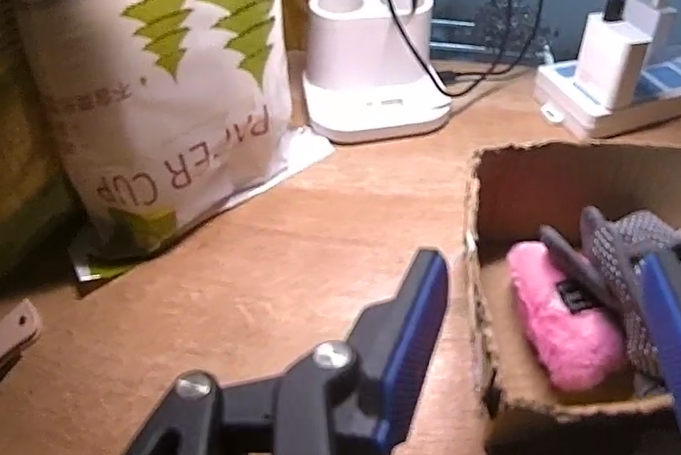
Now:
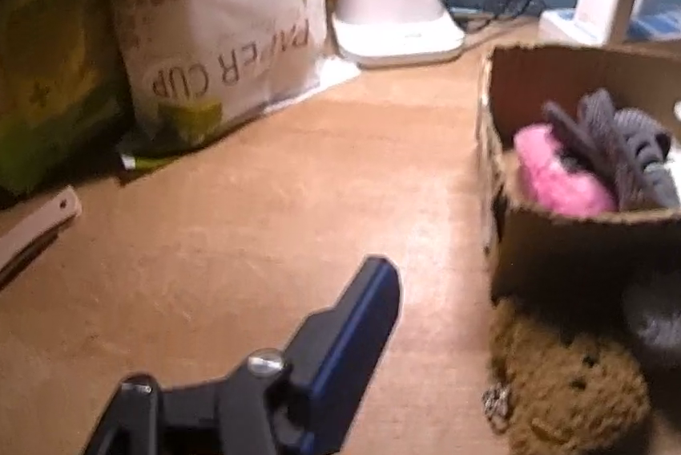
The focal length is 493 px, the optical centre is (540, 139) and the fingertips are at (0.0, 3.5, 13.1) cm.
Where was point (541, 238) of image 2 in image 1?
[540, 423]
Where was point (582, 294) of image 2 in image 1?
out of view
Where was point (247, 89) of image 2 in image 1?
[203, 188]
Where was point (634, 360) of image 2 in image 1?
out of view
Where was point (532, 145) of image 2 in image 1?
[528, 274]
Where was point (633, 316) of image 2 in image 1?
out of view
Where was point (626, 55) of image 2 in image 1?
[637, 148]
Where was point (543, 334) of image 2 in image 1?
out of view
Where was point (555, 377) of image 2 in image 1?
out of view
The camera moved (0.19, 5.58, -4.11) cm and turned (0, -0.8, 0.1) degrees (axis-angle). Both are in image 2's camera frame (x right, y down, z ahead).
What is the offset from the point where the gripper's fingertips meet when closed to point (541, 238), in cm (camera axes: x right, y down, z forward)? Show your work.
Match in image 1: (540, 423)
Lens distortion: too large to triangulate
Depth ≈ 18.3 cm
Right of the camera = (x − centre x) × depth ÷ focal length = (541 − 540) × 18.3 ÷ 493 = 0.0 cm
Down from the camera = (y − centre y) × depth ÷ focal length = (238 − 139) × 18.3 ÷ 493 = 3.7 cm
From the fingertips = (right, down, depth) − fingertips = (0.0, 3.7, 18.3) − (0.0, 3.5, 13.1) = (0.0, 0.2, 5.2) cm
Is that point where the fingertips would close? no
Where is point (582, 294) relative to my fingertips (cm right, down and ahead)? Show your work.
Match in image 1: out of view, so can't triangulate
Depth ≈ 19.6 cm
Right of the camera ≈ 1.7 cm
Down from the camera ≈ 6.4 cm
From the fingertips = (right, down, depth) − fingertips = (1.7, 6.4, 19.6) − (0.0, 3.5, 13.1) = (1.7, 2.9, 6.5) cm
Is that point where the fingertips would close? no
